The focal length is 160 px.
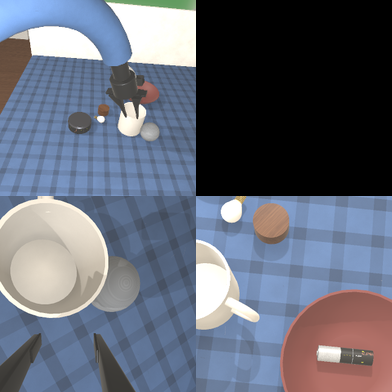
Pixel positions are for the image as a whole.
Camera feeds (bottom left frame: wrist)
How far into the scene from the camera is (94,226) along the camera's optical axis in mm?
127

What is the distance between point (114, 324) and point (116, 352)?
4.1 centimetres

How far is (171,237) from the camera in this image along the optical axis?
0.276m

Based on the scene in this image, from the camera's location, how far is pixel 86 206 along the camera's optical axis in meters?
0.218

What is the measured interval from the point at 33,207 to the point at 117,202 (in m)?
0.161

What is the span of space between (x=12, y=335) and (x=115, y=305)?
127 mm

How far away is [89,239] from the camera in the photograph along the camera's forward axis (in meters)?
0.145

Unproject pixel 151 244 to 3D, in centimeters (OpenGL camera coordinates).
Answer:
(8.2, 7.7, -26.1)

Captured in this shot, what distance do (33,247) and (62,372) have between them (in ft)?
0.537

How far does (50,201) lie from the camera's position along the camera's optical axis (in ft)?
0.372

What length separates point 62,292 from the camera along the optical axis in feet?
0.667

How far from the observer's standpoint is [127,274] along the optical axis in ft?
0.552

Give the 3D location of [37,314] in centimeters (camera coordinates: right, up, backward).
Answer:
(-4.3, -1.5, -11.1)

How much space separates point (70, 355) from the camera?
21.3cm

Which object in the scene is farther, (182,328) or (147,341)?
(182,328)
